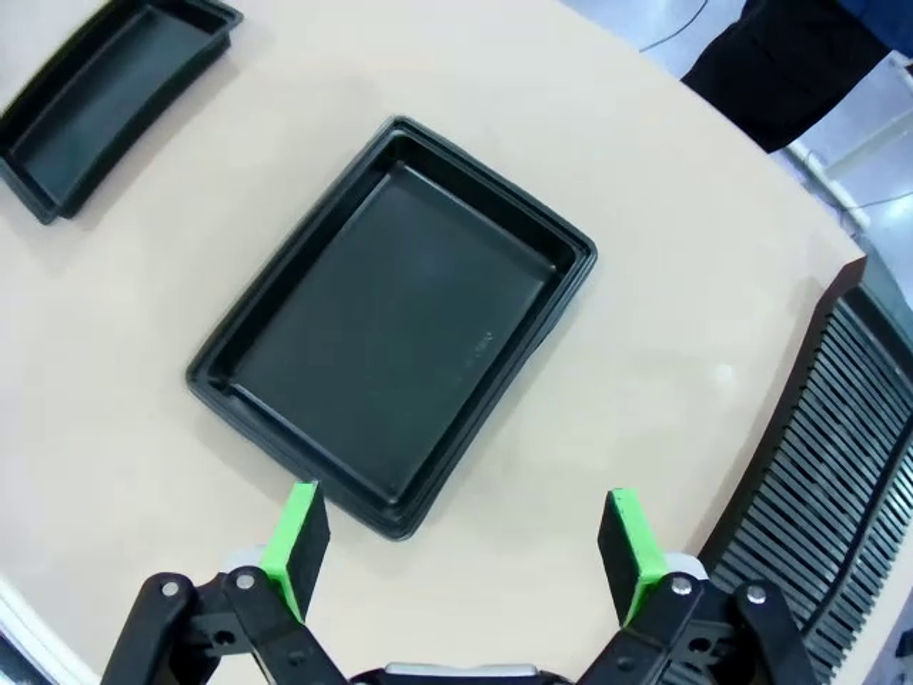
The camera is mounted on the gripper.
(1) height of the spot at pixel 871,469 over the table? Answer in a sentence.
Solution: Its height is 2.4 cm.
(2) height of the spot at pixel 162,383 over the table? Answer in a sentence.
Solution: It's 0.0 cm up.
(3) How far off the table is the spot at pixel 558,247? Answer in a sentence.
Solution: It's 1.9 cm up.
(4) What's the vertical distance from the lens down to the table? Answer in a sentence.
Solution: It's 27.6 cm up.
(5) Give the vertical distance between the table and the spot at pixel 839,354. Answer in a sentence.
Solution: Its height is 2.4 cm.
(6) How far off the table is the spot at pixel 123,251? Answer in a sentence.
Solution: It's 0.0 cm up.
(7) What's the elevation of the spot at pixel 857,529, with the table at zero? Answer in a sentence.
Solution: It's 2.4 cm up.
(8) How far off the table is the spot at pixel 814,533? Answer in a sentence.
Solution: Its height is 2.4 cm.
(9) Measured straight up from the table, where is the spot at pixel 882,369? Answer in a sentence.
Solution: Its height is 2.4 cm.
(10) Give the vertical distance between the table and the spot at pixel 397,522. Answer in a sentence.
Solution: It's 2.7 cm up.
